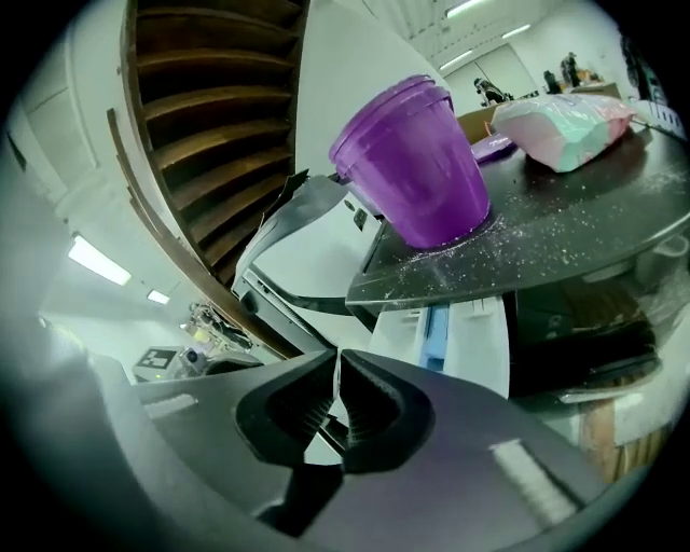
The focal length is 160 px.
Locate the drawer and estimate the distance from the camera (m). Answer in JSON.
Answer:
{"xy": [463, 334], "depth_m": 0.131}

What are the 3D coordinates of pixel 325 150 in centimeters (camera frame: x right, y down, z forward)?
(-17.1, -111.7, 129.2)

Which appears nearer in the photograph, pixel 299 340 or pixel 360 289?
pixel 360 289

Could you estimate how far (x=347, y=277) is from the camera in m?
0.48

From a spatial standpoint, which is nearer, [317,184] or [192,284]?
[317,184]

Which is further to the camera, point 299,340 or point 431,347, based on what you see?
point 299,340

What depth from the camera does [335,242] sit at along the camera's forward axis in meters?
0.46

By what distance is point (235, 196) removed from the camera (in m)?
1.15

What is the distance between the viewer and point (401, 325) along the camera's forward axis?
0.667ft

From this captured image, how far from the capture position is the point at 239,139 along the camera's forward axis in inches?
32.61

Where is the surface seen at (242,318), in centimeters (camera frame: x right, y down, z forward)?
(-84.5, 39.2, 119.9)

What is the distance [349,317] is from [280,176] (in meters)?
1.68

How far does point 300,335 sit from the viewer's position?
27.02 inches

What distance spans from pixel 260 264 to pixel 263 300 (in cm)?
18.1

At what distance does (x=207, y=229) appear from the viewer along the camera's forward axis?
3.192 feet

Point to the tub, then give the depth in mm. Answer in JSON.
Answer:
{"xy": [415, 162], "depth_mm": 126}

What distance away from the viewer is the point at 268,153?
1.19 meters

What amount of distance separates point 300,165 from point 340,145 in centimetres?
169.4

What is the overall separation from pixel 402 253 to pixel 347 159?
14.3 centimetres
